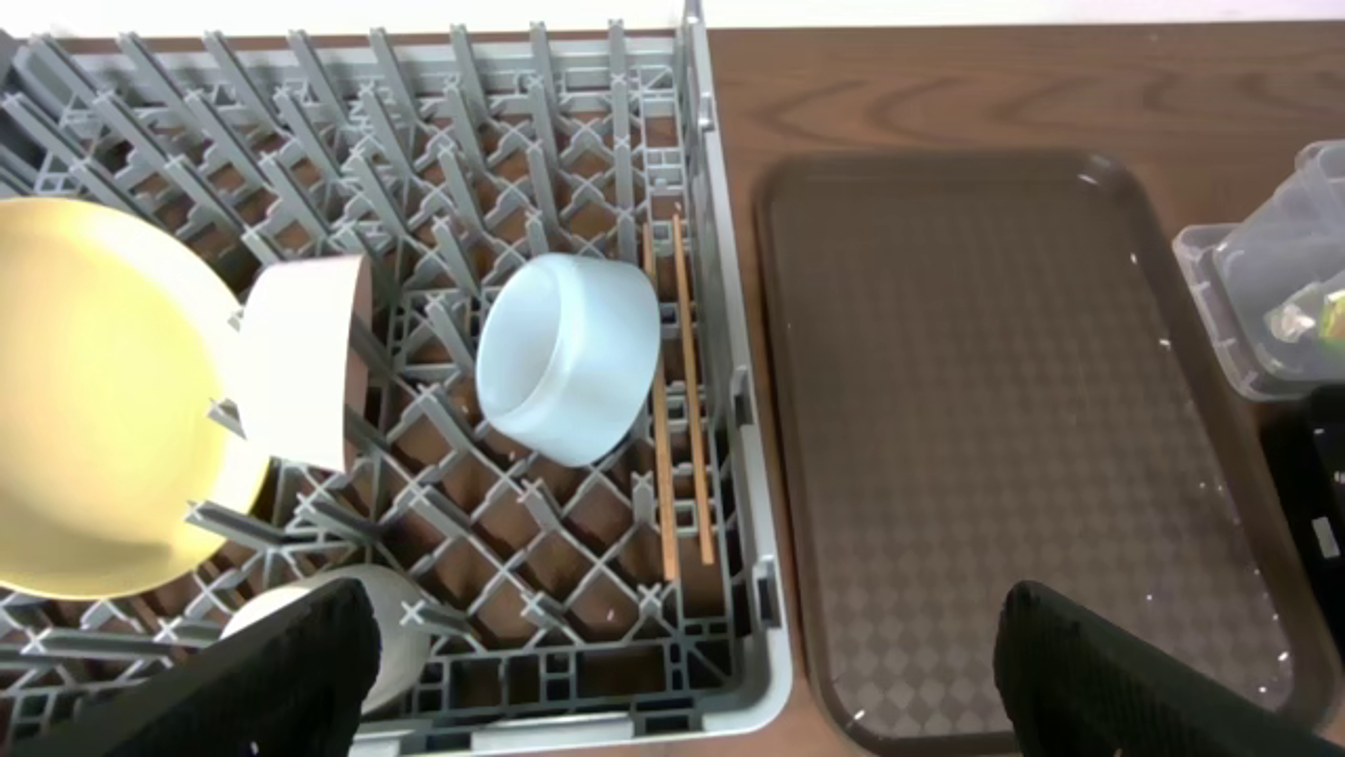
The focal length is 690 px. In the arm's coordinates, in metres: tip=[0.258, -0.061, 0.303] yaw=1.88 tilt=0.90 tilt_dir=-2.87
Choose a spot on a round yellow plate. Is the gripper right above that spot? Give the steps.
Round yellow plate: at (118, 337)
Where the gripper would land: (645, 679)
Gap right in the image: about -0.272 m
Gap up in the image: about 0.153 m
Image right, in the arm's axes = (cos(yaw), sin(yaw)) = (cos(1.88), sin(1.88)) = (-0.304, 0.953)
Image up, in the arm's axes = (-sin(yaw), cos(yaw)) = (-0.953, -0.304)
Move = gap right * image right + gap up * image up = -0.272 * (-0.304, 0.953) + 0.153 * (-0.953, -0.304) = (-0.063, -0.306) m
Target = tip + move = (0.258, -0.061) + (-0.063, -0.306) = (0.195, -0.367) m
Length of the move = sqrt((-0.063)^2 + (-0.306)^2) = 0.312 m
Lined up (within 0.02 m)? 0.312 >= 0.02, so no
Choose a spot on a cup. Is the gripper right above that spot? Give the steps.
Cup: at (568, 356)
Where the gripper would land: (645, 679)
Gap right in the image: about -0.042 m
Gap up in the image: about 0.137 m
Image right, in the arm's axes = (cos(yaw), sin(yaw)) = (cos(1.88), sin(1.88)) = (-0.304, 0.953)
Image up, in the arm's axes = (-sin(yaw), cos(yaw)) = (-0.953, -0.304)
Move = gap right * image right + gap up * image up = -0.042 * (-0.304, 0.953) + 0.137 * (-0.953, -0.304) = (-0.118, -0.082) m
Target = tip + move = (0.258, -0.061) + (-0.118, -0.082) = (0.140, -0.143) m
Length of the move = sqrt((-0.118)^2 + (-0.082)^2) = 0.144 m
Lined up (within 0.02 m)? 0.144 >= 0.02, so no
